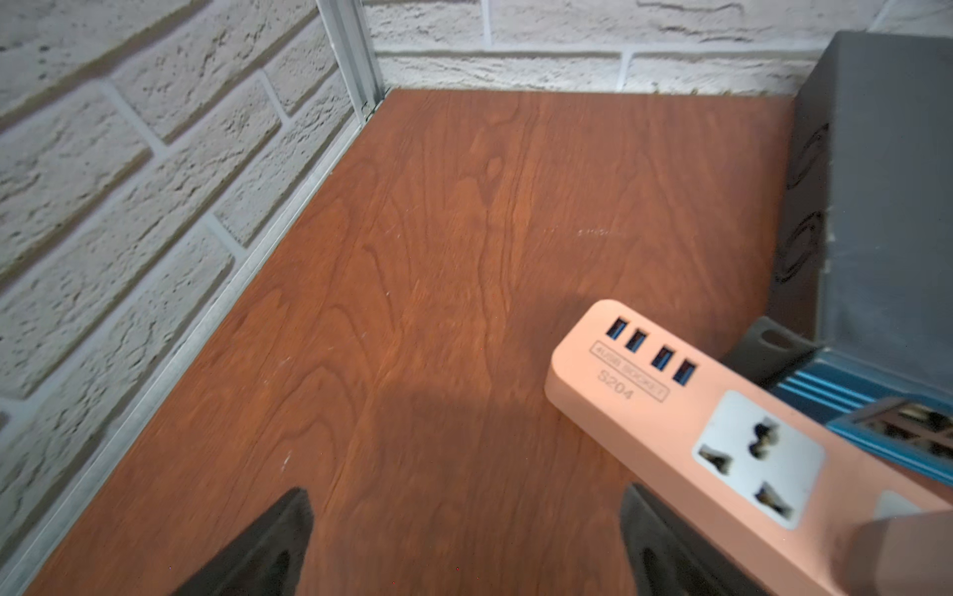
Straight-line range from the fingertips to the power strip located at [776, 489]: 10.7 centimeters.
